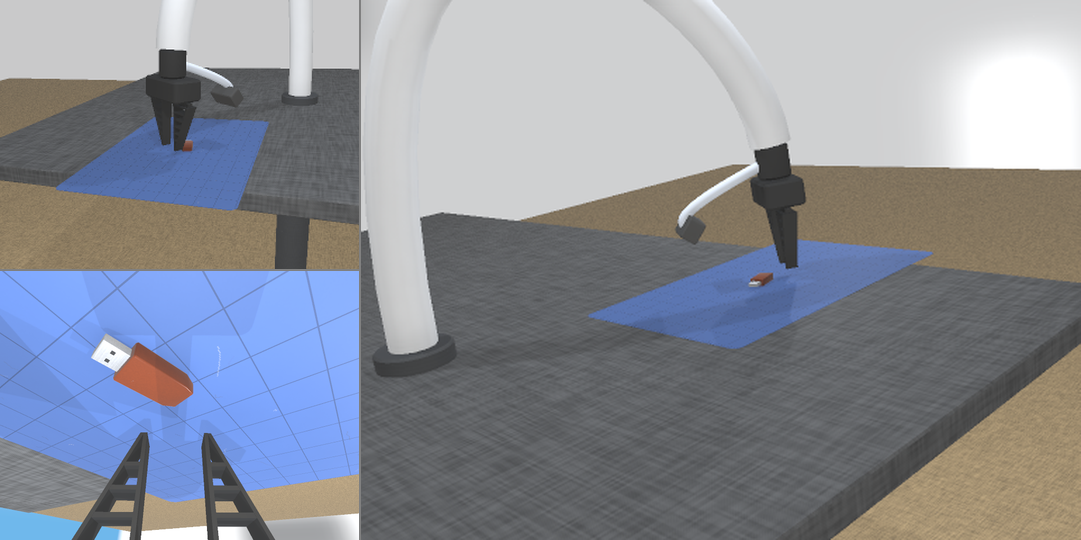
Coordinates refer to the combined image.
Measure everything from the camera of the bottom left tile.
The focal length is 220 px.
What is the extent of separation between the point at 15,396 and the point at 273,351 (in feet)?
0.447

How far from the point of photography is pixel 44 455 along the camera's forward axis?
18.7cm

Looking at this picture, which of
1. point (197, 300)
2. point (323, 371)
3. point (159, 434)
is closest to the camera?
point (197, 300)

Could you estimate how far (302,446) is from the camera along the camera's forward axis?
161 mm

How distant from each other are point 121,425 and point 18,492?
23.9cm

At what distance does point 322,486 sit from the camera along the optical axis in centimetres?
238.1

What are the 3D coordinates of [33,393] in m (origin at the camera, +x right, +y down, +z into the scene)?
(-0.081, -0.007, 0.120)

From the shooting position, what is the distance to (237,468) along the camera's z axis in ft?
0.649

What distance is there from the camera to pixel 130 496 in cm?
10.7

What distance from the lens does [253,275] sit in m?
0.070

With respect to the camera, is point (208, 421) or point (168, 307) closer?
point (168, 307)

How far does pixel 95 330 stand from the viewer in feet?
0.287

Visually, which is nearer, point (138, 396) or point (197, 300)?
point (197, 300)

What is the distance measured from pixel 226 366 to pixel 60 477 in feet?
0.708

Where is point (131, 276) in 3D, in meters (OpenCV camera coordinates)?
(-0.016, -0.042, 0.071)

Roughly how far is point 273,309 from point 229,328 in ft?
0.053

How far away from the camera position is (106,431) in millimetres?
152
